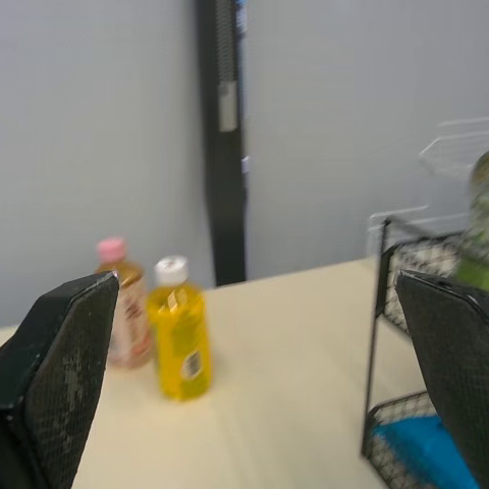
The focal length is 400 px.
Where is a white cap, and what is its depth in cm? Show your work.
Pixel: (172, 272)
Opposite edges: (155, 270), (187, 270)
Size in pixels = 187 − 155 = 32 px
Real size ≈ 3.3 cm
Depth = focal length × real size / size in pixels = 400 × 3.3 / 32 = 41.2 cm
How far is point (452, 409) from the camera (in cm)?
7.8
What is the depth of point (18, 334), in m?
0.07
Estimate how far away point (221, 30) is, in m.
0.60
